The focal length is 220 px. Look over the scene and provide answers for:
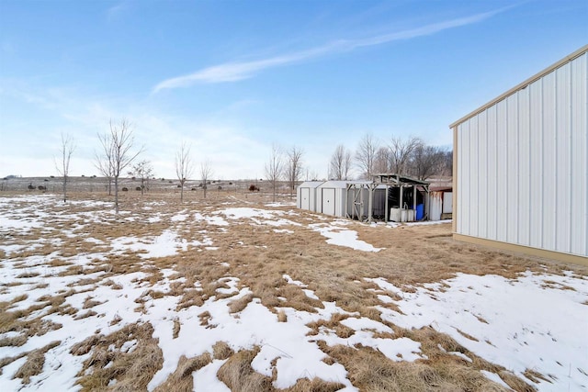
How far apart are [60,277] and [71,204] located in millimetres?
16851

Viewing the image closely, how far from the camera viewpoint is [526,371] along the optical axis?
2.47m

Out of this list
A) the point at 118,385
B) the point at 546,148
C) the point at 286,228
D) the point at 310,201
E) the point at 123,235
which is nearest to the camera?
the point at 118,385

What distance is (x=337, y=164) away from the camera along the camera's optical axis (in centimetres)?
4750

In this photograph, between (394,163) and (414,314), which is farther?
(394,163)

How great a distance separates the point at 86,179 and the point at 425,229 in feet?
252

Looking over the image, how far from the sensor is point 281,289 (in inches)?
172

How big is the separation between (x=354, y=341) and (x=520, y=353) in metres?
2.01

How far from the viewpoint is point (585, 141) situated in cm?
543

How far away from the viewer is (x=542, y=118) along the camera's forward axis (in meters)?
6.12

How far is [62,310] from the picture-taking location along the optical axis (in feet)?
11.5

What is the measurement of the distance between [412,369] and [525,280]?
14.9ft

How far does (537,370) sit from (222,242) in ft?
25.0

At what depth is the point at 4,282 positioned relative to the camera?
175 inches

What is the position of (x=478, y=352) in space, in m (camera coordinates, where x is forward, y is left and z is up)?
(2.74, -2.25, -1.91)

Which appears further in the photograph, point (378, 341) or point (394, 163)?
point (394, 163)

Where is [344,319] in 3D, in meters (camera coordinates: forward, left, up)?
(3.39, -0.76, -1.86)

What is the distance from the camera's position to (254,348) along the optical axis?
2.73m

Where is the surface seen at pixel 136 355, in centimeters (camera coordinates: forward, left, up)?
(257, 181, -183)

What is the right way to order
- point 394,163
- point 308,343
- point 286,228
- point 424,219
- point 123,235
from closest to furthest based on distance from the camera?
1. point 308,343
2. point 123,235
3. point 286,228
4. point 424,219
5. point 394,163

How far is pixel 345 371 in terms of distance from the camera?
7.80ft

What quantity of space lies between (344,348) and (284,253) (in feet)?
13.9

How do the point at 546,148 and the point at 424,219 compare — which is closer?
the point at 546,148
